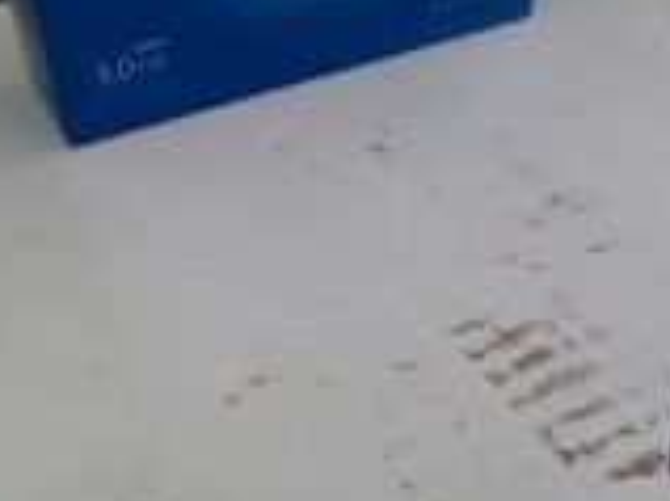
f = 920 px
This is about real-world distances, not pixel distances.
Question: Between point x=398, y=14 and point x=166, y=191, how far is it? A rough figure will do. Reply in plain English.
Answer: roughly 15 centimetres

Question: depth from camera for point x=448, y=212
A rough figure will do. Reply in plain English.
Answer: Roughly 35 centimetres from the viewpoint.

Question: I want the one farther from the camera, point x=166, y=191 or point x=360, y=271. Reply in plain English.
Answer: That's point x=166, y=191.

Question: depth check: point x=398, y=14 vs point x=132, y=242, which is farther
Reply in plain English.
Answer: I'd go with point x=398, y=14.

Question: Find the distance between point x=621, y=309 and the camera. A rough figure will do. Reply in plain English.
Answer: 30 centimetres, roughly.

